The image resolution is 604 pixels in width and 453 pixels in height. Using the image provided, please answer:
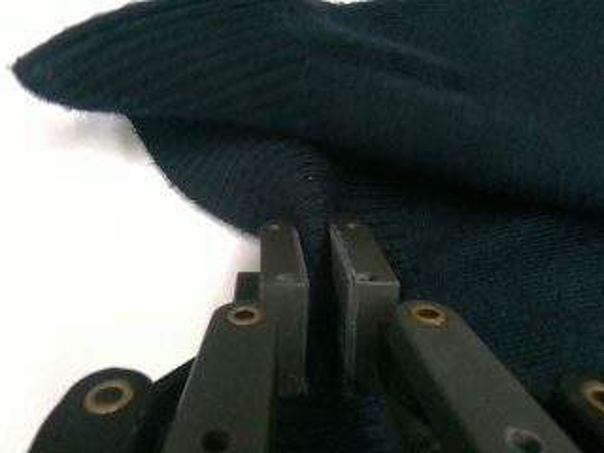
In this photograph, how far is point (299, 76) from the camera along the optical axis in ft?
0.36

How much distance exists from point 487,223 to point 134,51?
0.11 metres

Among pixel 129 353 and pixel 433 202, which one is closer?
pixel 129 353

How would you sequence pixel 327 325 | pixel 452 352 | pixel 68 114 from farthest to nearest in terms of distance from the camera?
pixel 68 114
pixel 327 325
pixel 452 352

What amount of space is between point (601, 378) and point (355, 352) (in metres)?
0.04

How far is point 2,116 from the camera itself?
4.33 inches

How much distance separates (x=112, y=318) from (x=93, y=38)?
0.07 m

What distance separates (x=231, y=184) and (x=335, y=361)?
2.03 inches

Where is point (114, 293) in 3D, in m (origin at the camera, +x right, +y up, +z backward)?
(-0.051, -0.018, -0.108)

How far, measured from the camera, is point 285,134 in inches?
4.58

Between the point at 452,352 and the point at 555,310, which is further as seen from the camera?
the point at 555,310

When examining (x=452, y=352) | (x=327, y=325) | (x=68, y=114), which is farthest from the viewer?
(x=68, y=114)

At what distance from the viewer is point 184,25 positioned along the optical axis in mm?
99

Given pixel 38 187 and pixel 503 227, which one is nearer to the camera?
pixel 38 187

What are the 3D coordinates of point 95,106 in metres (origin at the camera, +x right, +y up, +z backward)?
(-0.054, 0.031, -0.102)

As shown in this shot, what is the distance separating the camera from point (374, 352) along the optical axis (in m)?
0.08

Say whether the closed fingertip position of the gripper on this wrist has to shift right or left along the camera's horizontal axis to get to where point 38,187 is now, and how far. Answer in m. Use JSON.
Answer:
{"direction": "left", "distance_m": 0.070}

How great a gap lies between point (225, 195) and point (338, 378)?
2.08 inches

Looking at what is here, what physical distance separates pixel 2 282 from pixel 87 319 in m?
0.03

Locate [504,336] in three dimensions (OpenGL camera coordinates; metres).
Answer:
(0.052, -0.028, -0.108)

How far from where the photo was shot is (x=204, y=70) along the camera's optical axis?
4.03 inches

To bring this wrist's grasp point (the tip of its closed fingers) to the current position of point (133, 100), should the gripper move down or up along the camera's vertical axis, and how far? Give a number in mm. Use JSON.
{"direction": "up", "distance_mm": 41}

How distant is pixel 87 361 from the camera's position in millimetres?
102

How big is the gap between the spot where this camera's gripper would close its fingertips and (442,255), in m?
0.04

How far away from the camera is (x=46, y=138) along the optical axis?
0.355ft

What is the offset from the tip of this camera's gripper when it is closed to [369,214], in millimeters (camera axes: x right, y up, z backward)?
(18, 12, -7)

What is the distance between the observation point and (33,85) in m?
0.10
